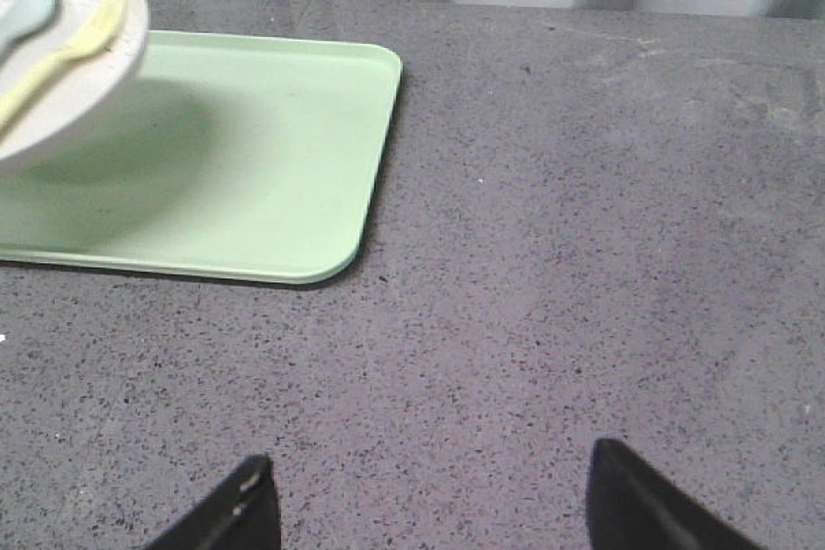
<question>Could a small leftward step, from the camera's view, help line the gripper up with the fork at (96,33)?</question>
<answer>Yes</answer>
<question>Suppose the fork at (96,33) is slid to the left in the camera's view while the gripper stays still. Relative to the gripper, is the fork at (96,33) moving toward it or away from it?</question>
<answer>Away from it</answer>
